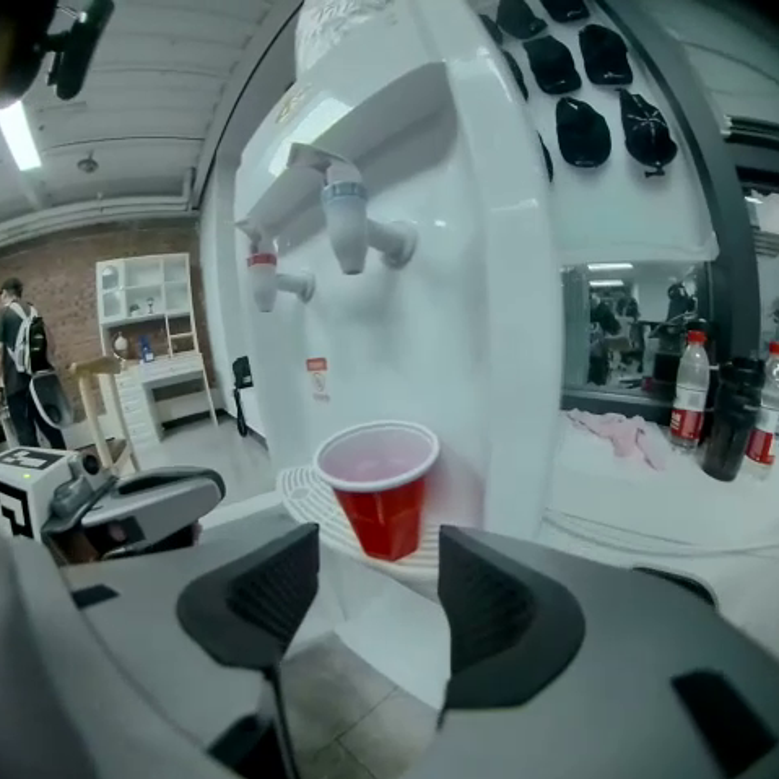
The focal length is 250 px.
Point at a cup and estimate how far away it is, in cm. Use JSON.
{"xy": [382, 490], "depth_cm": 11.7}
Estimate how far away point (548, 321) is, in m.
0.084
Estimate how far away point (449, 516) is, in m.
0.170
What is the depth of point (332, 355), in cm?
21.1
